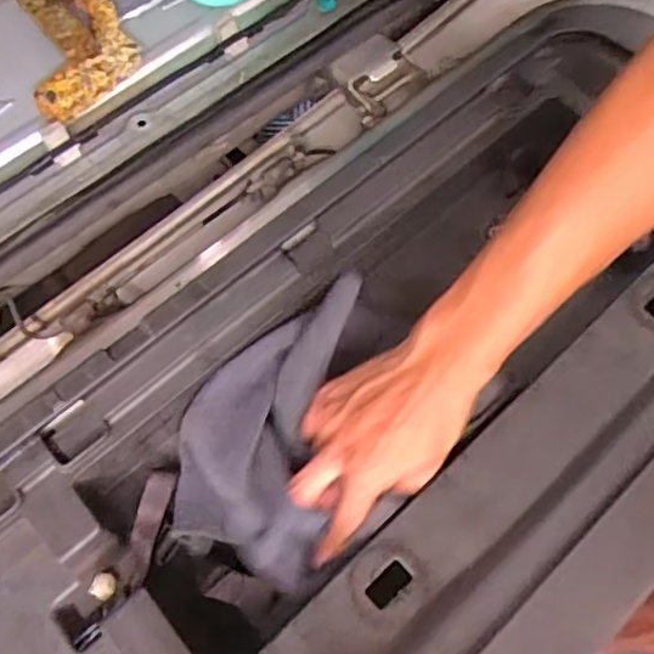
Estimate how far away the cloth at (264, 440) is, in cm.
48.1
